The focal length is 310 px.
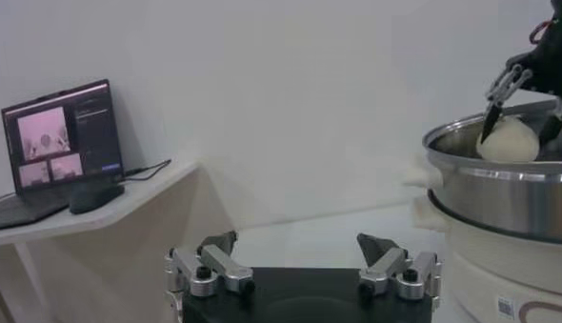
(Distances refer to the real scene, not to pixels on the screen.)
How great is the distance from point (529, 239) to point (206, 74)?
0.703m

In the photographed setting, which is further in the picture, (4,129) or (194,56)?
(4,129)

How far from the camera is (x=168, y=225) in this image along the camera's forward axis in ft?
2.940

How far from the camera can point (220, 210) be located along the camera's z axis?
85.1 cm

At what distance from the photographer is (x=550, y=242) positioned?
266 millimetres

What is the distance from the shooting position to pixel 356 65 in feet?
2.293

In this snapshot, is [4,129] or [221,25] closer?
[221,25]

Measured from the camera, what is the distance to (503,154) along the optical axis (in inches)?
16.49

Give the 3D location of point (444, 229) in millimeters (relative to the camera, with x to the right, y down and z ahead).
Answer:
(200, 83, 378)

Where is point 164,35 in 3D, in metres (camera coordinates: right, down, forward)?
(-0.287, -0.309, 0.772)

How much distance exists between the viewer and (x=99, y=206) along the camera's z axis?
57.5 centimetres

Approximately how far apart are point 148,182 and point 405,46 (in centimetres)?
63.6

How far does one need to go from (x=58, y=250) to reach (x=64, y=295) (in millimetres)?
170

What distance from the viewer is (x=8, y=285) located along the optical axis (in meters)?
0.913

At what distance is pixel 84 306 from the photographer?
1.038 m

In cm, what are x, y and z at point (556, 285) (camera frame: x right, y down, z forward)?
(25.4, 11.4, 28.2)

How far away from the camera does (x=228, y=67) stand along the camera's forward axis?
0.758 meters

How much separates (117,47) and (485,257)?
888 mm

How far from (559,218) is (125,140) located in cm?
90.2

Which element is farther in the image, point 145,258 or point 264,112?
point 145,258

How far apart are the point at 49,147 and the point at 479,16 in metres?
1.101

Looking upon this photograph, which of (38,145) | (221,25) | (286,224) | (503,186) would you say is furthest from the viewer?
(38,145)

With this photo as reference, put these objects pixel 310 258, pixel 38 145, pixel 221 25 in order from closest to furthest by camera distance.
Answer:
pixel 310 258 → pixel 221 25 → pixel 38 145
